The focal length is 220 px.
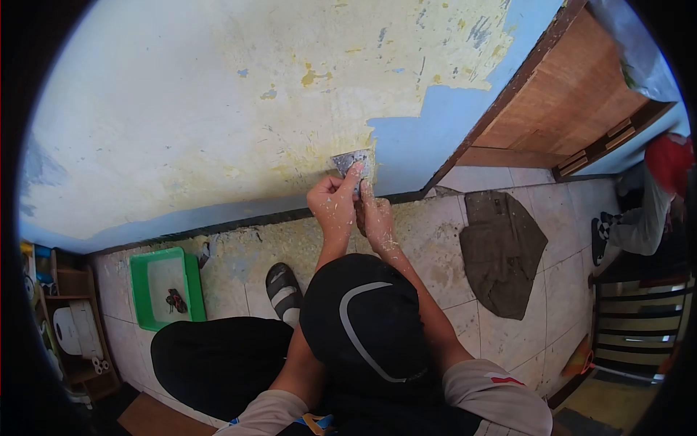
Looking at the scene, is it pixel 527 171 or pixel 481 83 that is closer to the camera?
pixel 481 83

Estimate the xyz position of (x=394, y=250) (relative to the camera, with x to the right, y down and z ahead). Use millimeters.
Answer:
(60, 55, 398)

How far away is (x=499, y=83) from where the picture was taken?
8.47 inches

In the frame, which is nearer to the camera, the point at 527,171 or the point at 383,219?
the point at 383,219

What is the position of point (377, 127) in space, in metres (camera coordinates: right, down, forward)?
(0.024, -0.133, 0.303)

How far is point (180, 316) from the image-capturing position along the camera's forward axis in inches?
22.15

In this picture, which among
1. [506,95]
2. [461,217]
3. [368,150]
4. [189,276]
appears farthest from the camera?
[461,217]

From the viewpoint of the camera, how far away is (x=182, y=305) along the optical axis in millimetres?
604

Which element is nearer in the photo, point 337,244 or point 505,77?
point 505,77

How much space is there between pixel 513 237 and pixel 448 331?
601mm

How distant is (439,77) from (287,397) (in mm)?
454

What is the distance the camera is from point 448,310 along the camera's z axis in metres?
0.69

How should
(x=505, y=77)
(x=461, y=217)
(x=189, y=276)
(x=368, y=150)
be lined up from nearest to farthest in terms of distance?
(x=505, y=77) → (x=368, y=150) → (x=189, y=276) → (x=461, y=217)

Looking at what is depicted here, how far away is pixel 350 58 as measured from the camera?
175mm

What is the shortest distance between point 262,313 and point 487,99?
822 mm

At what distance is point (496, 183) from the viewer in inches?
31.22

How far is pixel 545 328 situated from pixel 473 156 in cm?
86.9

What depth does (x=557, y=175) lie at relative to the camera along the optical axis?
0.84 meters

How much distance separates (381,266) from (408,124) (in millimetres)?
209

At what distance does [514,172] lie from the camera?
2.646 ft

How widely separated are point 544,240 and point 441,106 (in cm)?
91.8

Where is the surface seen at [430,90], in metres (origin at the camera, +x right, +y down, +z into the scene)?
(0.086, -0.159, 0.233)

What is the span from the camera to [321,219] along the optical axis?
37.0 cm
